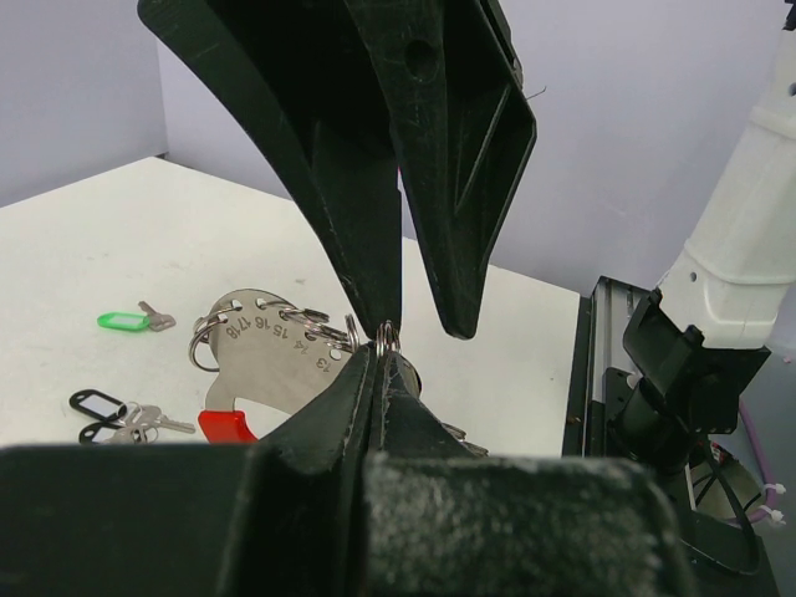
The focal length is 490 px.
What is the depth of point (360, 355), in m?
0.14
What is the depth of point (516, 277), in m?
0.66
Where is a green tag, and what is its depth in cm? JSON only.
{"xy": [128, 322], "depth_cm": 46.1}
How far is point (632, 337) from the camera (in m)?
0.39
